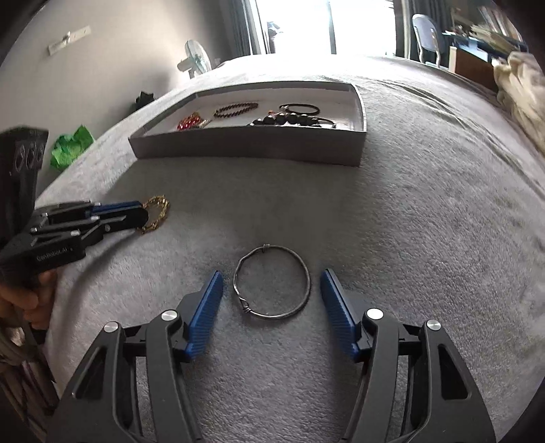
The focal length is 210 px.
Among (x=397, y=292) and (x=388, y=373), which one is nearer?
(x=388, y=373)

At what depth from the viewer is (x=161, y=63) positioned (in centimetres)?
124.3

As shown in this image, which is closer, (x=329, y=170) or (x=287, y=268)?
(x=287, y=268)

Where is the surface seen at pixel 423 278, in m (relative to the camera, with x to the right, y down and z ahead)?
(0.094, 0.034, 0.101)

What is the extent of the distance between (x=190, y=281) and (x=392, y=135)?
254 millimetres

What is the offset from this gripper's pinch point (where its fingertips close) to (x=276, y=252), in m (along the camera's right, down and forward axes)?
(0.003, -0.019, 0.001)

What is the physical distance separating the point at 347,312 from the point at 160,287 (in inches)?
4.36

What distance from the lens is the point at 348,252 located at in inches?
4.81

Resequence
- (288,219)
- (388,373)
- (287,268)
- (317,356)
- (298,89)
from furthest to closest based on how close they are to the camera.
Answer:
(298,89)
(288,219)
(287,268)
(317,356)
(388,373)

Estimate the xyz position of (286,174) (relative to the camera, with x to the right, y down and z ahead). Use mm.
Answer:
(15, -43, 178)

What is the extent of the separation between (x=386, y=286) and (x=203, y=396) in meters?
0.12

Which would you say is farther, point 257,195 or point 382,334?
point 257,195

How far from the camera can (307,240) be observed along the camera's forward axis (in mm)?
133

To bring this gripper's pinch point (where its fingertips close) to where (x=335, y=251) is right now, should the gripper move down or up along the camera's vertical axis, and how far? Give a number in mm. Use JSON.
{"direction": "up", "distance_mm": 19}

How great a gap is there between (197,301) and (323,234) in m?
0.09

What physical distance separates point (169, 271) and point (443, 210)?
0.21 meters

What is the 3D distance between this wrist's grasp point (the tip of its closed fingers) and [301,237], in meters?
0.03

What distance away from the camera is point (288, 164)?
18.7 centimetres

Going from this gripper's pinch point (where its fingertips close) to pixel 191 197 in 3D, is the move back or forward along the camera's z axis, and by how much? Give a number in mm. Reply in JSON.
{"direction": "forward", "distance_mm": 46}

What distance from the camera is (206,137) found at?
19.5cm

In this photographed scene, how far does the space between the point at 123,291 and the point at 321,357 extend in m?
0.13

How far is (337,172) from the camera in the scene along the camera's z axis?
17.2cm

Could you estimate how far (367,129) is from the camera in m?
0.22

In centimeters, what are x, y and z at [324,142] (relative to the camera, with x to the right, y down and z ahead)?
(4.7, -6.9, 16.7)

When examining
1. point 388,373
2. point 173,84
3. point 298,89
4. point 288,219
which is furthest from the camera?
point 173,84

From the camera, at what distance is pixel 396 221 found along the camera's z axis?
131 millimetres

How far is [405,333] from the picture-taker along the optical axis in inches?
2.46
